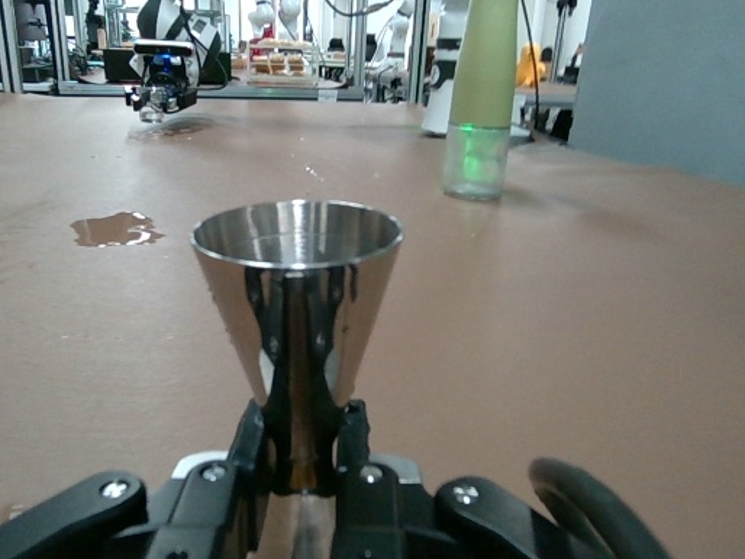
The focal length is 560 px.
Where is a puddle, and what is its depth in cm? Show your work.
Location: (128, 226)
Edges: (76, 232), (153, 226)
Apparent size = √((153 - 76)² + (232 - 226)²) = 77 px
Real size ≈ 6.5 cm
Depth = focal length × real size / apparent size = 560 × 6.5 / 77 = 47.3 cm
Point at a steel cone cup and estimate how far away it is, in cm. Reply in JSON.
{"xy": [296, 270], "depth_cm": 11.0}
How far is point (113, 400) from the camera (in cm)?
26.4
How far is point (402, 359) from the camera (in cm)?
31.2
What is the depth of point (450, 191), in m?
0.679
